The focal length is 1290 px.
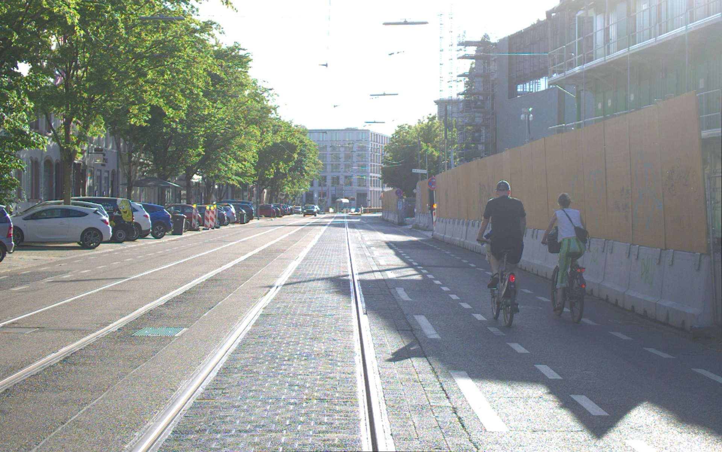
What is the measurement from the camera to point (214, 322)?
633 inches

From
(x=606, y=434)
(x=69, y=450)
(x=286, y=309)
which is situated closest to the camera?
(x=69, y=450)

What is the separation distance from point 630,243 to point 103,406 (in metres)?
13.0

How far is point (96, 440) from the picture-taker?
8.07 m

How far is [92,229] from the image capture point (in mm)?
44944

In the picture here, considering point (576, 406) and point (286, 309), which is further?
point (286, 309)

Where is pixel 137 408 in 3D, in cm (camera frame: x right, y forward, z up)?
(-160, 933, -135)

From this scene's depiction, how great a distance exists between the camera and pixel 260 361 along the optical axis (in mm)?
12255

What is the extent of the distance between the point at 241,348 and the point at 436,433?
553cm

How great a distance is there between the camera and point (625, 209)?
21272mm

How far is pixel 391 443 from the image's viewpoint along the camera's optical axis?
8.12 m

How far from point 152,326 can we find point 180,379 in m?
4.72

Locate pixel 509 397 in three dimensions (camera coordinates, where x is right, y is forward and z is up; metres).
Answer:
(1.19, 10.15, -1.37)

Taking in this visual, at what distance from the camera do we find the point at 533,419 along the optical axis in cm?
918

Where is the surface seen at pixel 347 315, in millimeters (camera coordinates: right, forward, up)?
(-147, 17090, -1236)

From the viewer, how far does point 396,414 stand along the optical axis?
368 inches

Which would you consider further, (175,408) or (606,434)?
(175,408)

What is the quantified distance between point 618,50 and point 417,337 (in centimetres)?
2852

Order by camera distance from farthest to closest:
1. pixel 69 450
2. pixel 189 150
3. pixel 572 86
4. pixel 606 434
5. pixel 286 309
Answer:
pixel 189 150, pixel 572 86, pixel 286 309, pixel 606 434, pixel 69 450

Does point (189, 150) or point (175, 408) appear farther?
point (189, 150)

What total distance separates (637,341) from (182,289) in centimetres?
924

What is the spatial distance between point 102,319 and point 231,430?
26.9 ft

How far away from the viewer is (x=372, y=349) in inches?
536
